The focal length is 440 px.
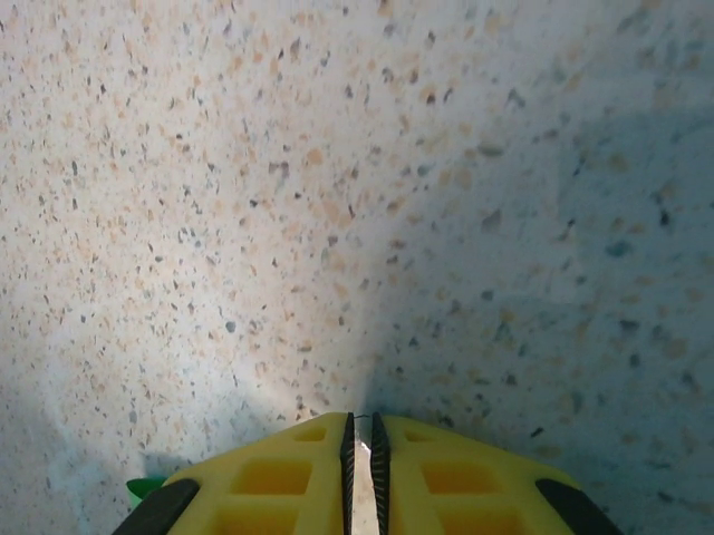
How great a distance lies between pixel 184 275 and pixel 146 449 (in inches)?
2.64

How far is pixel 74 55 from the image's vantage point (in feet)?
0.427

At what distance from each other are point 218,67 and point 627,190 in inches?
3.50

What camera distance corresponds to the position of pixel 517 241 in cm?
7.3

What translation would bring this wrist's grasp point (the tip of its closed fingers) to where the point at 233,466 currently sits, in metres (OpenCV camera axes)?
(-0.021, -0.004, -0.026)

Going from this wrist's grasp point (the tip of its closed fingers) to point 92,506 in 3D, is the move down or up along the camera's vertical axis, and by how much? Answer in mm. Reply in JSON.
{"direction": "down", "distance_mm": 58}

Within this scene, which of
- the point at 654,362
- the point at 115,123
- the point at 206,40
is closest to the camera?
the point at 654,362

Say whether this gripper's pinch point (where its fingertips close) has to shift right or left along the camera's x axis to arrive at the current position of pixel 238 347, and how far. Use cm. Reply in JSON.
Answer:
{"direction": "left", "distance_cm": 3.3}

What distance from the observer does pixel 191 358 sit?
124mm

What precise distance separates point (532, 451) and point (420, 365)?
0.025 meters

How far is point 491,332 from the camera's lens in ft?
0.256

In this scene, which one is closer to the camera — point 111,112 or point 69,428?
point 111,112

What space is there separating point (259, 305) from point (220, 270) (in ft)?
0.050

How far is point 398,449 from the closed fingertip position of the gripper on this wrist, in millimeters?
22

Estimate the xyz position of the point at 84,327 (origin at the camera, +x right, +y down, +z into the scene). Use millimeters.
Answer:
(-97, 19, 153)

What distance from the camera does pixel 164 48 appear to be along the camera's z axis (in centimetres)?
10.9

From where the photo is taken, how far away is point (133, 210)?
0.416 ft

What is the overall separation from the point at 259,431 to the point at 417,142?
0.083 metres

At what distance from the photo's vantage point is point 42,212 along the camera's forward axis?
155 millimetres

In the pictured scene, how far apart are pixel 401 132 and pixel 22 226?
0.160m

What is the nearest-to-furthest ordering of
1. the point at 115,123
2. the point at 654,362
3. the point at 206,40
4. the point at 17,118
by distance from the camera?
the point at 654,362 → the point at 206,40 → the point at 115,123 → the point at 17,118

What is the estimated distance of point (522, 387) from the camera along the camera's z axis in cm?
7.7

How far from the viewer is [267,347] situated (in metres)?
0.107

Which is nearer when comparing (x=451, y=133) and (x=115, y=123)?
(x=451, y=133)

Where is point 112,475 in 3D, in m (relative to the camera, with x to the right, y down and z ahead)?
(-0.091, 0.075, 0.159)

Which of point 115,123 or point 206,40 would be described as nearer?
point 206,40

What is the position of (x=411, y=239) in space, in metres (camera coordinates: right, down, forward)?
(0.010, -0.006, 0.083)
